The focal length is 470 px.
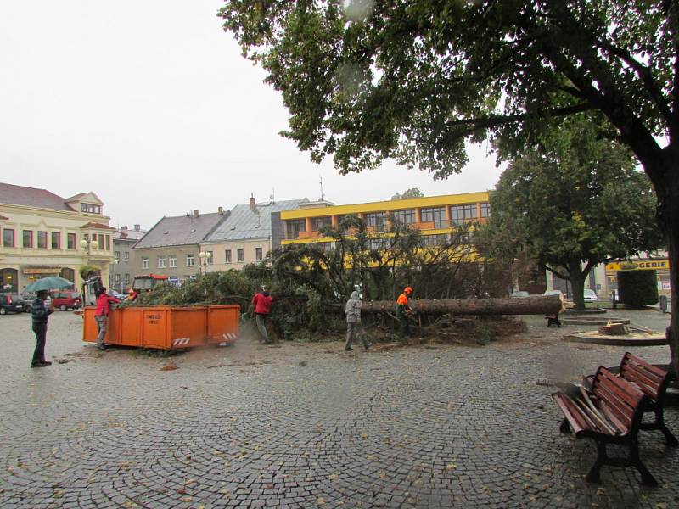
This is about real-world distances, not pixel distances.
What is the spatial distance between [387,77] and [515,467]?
18.0ft

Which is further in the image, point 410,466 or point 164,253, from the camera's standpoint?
point 164,253

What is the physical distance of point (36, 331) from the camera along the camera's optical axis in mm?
9945

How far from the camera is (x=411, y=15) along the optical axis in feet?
19.6

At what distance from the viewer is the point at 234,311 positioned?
13.0 metres

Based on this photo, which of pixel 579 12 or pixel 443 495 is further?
pixel 579 12

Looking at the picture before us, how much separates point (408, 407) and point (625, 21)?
638cm

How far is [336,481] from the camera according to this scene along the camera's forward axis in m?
3.87

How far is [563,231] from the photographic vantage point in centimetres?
2158

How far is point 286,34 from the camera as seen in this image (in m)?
7.38

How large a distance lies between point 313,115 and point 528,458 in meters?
5.75

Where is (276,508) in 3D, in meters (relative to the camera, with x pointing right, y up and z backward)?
(-0.46, -1.86, -3.45)

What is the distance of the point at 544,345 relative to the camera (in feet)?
38.9

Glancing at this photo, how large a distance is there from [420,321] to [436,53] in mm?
8558

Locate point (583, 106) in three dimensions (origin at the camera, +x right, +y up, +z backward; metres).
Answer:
(3.47, 2.10, -6.69)

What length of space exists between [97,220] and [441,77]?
58243mm

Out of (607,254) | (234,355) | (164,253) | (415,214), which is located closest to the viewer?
(234,355)

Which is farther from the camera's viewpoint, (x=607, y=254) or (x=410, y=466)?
(x=607, y=254)

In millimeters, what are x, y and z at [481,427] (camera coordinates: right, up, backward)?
(1551, -1885, -5137)

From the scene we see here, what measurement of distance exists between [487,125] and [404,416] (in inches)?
177

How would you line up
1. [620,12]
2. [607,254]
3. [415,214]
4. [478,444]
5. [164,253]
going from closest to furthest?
[478,444]
[620,12]
[607,254]
[415,214]
[164,253]

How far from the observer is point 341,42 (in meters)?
7.11

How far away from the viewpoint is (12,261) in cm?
4678
